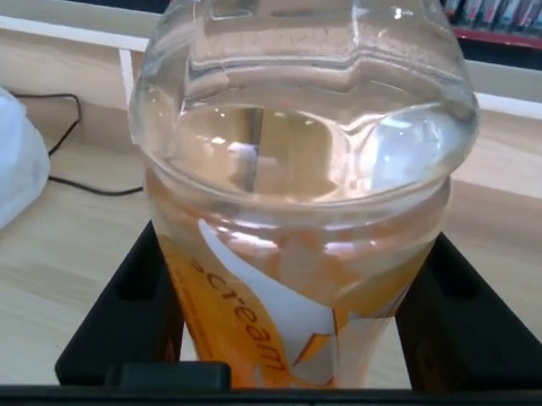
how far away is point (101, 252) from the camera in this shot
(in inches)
It's 16.1 in away.
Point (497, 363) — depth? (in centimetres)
About 6.5 cm.
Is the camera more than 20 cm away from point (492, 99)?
Yes.
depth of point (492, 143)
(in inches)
Depth: 21.0 in.
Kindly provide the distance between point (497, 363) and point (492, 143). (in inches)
Close to 21.9 in.
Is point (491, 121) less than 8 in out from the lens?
No.
